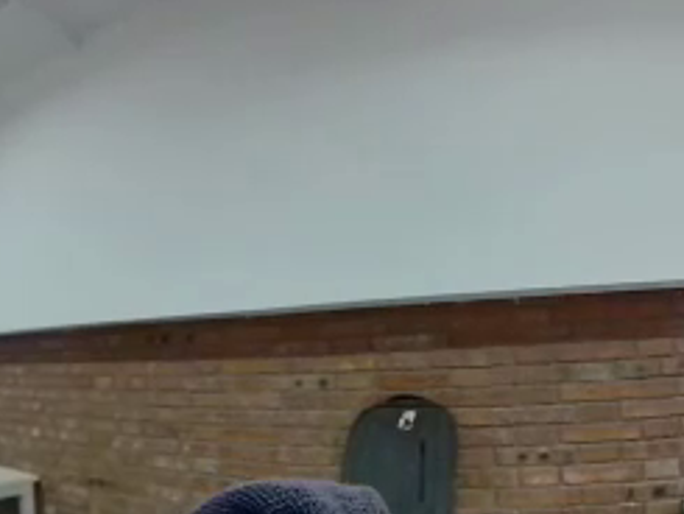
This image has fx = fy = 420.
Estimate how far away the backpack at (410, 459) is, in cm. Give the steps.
Physical size ~ 28.6 cm
Opposite edges: (344, 457), (456, 462)
Size in the image = sqrt((456 - 344)**2 + (462 - 457)**2) = 112 px
Depth = focal length * physical size / size in the image = 420 * 28.6 / 112 = 107.2 cm
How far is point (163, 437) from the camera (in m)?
1.47
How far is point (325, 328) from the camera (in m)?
1.36
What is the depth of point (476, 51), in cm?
119.6
